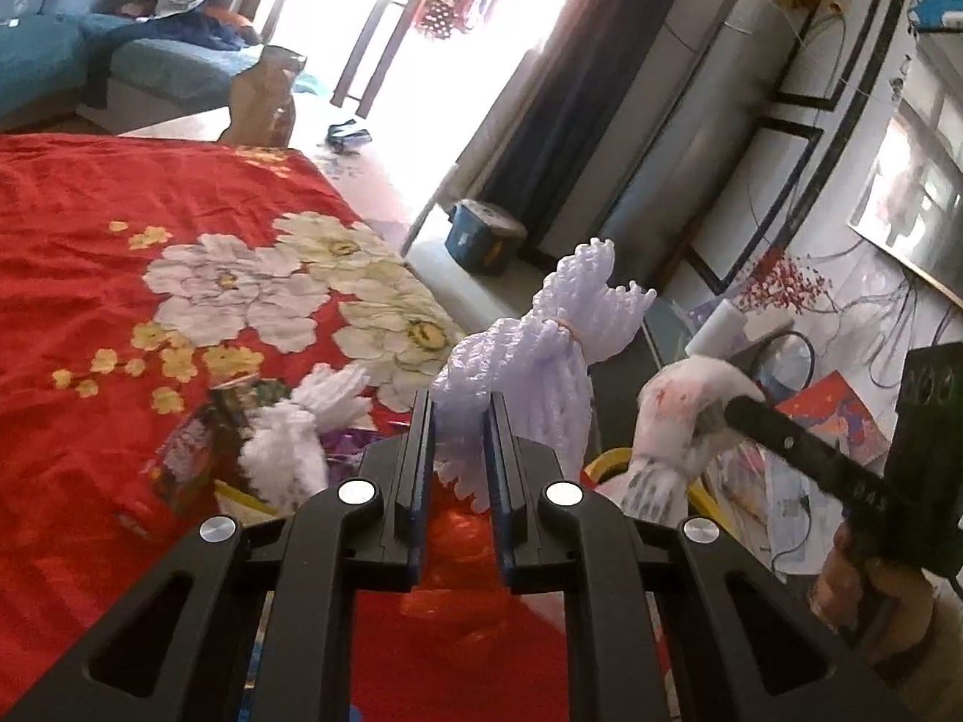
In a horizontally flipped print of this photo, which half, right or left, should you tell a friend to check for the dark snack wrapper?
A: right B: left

A

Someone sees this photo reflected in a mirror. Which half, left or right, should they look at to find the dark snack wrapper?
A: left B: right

B

